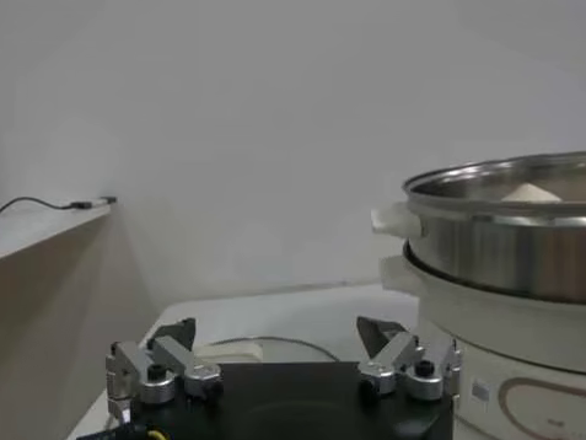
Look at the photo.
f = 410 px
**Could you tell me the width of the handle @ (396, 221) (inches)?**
1.8 in

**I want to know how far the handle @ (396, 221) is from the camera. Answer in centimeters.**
39.0 cm

